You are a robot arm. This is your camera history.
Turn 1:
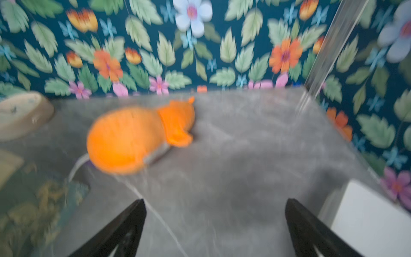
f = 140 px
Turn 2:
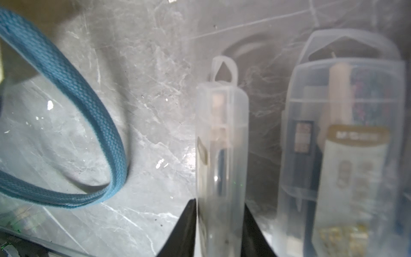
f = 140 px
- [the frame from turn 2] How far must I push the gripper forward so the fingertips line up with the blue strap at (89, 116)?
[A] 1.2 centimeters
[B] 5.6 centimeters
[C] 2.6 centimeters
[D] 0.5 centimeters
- C
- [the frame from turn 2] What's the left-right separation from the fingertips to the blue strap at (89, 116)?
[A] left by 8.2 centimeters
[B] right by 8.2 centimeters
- A
